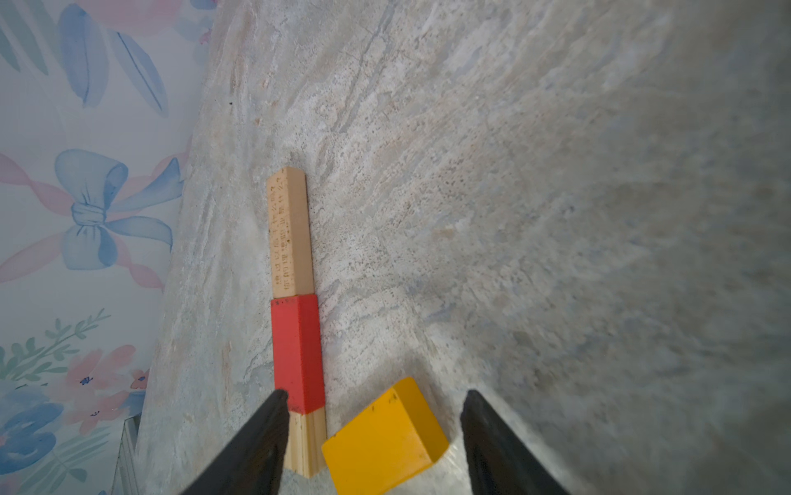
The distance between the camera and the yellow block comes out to 11.7 cm.
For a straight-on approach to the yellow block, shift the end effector 0.3 cm right and 3.3 cm down.
